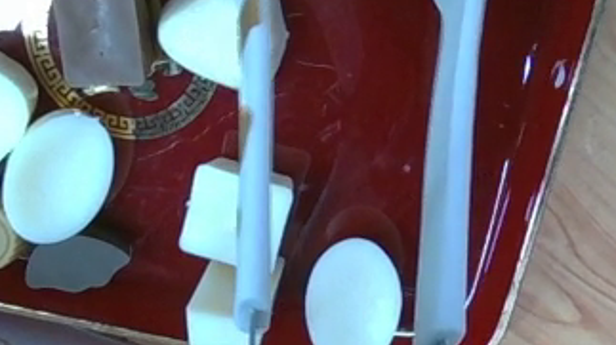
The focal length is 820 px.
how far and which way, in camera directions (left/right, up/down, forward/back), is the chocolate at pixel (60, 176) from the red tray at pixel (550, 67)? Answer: Left: 133 millimetres, down: 27 millimetres, forward: 11 millimetres
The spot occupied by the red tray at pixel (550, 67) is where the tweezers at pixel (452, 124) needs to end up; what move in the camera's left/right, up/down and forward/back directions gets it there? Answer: Right: 32 millimetres, up: 28 millimetres, forward: 62 millimetres
